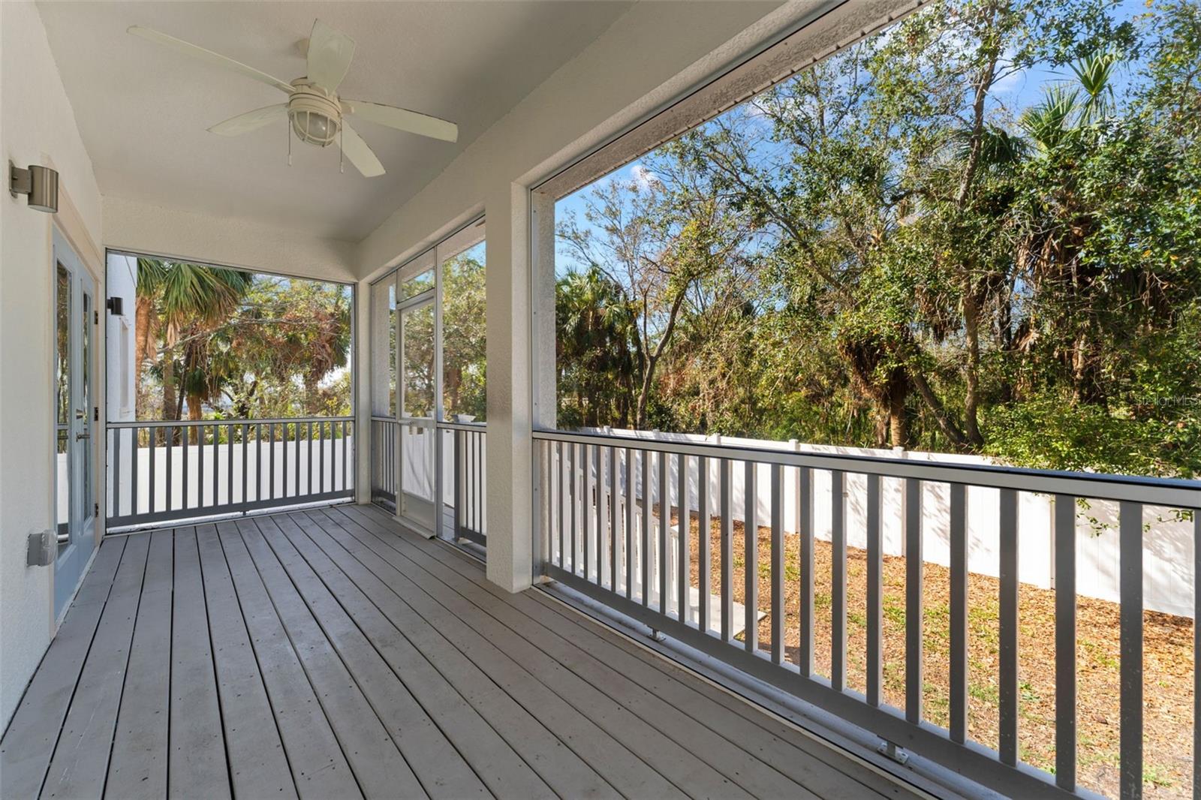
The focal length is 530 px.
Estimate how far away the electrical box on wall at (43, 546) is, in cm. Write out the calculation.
Opposite edges: (44, 529), (44, 566)
Physical size ≈ 14.4 cm
Apparent size = 566 - 529 = 37 px
Distance from the camera = focal length · physical size / apparent size = 530 · 14.4 / 37 = 206.3 cm
